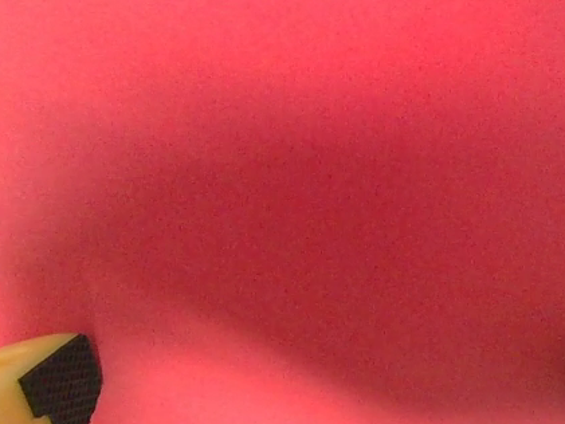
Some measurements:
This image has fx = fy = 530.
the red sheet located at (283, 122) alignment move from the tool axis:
left 1cm and up 4cm
